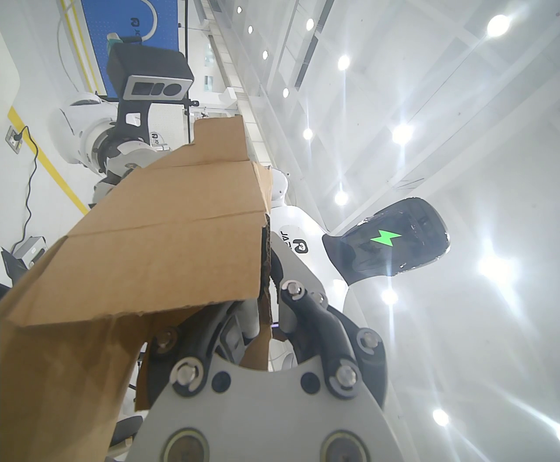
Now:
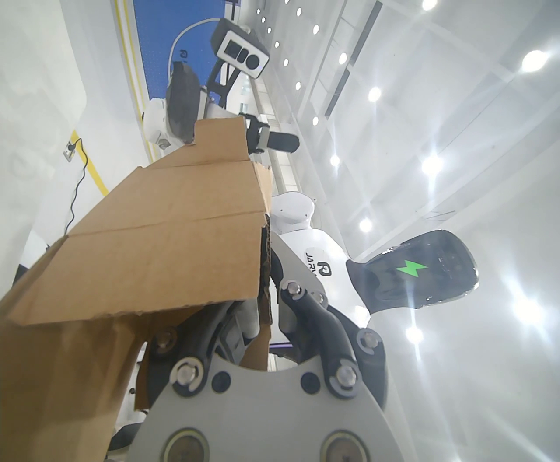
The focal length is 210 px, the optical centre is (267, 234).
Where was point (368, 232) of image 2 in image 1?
[343, 205]
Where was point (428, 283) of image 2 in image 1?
[401, 251]
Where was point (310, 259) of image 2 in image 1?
[285, 237]
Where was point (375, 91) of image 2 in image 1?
[344, 59]
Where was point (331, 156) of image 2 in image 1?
[304, 129]
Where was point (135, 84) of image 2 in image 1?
[83, 60]
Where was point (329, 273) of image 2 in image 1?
[305, 250]
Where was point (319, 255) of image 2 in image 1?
[294, 232]
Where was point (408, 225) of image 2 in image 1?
[381, 195]
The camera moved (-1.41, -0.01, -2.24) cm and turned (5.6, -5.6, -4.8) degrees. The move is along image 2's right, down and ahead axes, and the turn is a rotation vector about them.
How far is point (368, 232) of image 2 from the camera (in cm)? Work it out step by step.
Match in image 1: (343, 205)
Lens distortion: small
Corrected for the turn = (343, 205) rotated by (-5.6, 5.6, 4.8) degrees = (368, 232)
Shift in x = 368 − 368 = 0 px, too small to triangulate
Estimated depth ≈ 457.8 cm
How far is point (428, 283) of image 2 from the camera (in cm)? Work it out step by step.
Match in image 1: (401, 251)
Lens distortion: small
Corrected for the turn = (401, 251) rotated by (-5.6, 5.6, 4.8) degrees = (431, 287)
Shift in y = 287 − 283 = 4 px, too small to triangulate
Estimated depth ≈ 43.8 cm
